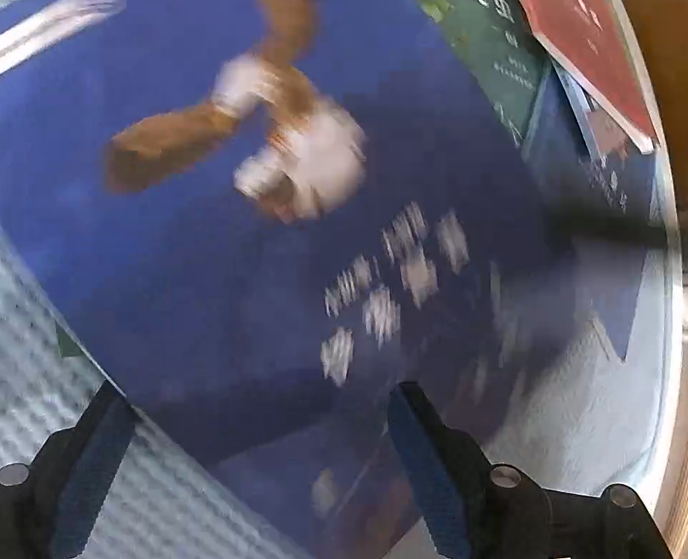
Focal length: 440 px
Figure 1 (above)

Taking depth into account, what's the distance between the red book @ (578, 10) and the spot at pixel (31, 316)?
Approx. 360 mm
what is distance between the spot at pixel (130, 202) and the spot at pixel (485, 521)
Approx. 113 mm
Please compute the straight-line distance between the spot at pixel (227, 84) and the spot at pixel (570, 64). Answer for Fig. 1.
Approx. 205 mm
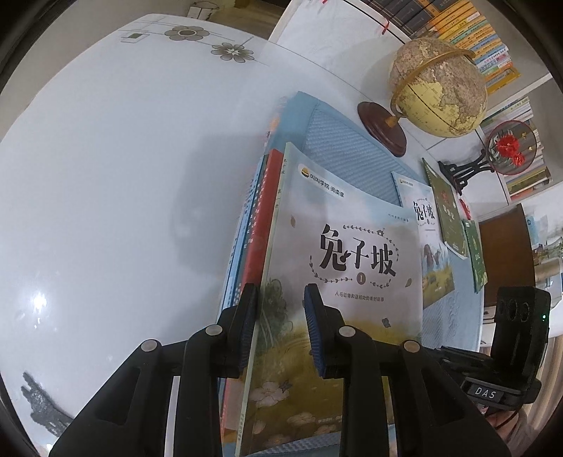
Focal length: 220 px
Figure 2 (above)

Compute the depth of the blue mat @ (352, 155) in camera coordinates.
Approx. 280 mm
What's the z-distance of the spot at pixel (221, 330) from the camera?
Approx. 75 mm
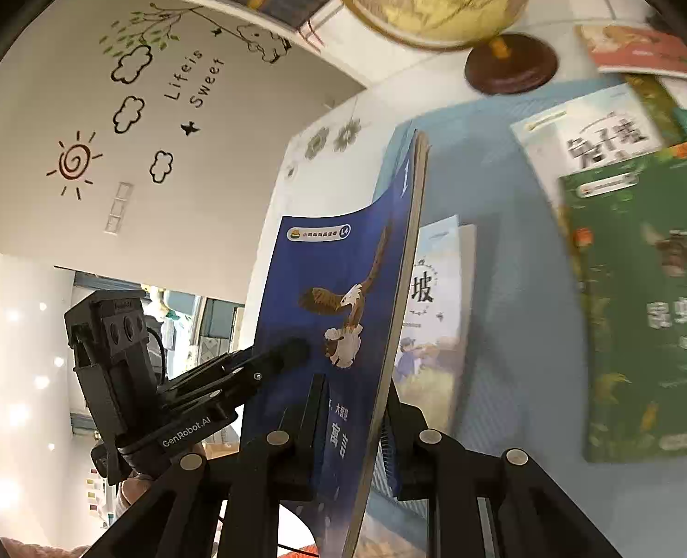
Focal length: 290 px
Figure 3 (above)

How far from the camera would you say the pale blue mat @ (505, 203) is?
Approx. 225 mm
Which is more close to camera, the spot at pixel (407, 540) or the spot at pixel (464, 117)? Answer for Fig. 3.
The spot at pixel (407, 540)
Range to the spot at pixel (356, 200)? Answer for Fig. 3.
Approx. 418 mm
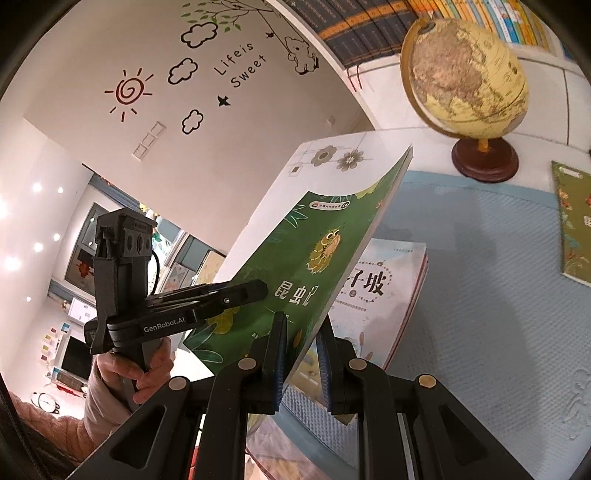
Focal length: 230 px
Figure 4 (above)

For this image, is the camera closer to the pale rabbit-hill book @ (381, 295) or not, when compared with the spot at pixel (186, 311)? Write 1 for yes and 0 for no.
0
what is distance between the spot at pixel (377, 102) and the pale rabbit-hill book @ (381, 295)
Approx. 456 mm
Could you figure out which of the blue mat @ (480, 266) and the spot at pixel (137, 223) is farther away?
The blue mat @ (480, 266)
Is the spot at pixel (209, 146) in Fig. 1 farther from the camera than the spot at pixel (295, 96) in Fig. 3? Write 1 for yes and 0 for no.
0
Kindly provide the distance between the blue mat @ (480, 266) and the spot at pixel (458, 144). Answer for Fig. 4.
Approx. 249 mm
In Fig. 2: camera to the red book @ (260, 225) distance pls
Approx. 131 mm
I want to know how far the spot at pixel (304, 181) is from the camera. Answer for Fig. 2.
Approx. 160 mm
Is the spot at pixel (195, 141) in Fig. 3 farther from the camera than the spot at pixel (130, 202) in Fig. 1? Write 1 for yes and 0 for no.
1
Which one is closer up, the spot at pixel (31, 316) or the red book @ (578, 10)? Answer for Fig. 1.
The spot at pixel (31, 316)
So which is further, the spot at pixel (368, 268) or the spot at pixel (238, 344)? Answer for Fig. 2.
The spot at pixel (368, 268)
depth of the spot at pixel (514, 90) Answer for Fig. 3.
Approx. 228 mm
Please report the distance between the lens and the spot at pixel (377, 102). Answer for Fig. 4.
Approx. 417 mm
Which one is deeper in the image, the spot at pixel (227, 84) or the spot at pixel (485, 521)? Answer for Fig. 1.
The spot at pixel (227, 84)
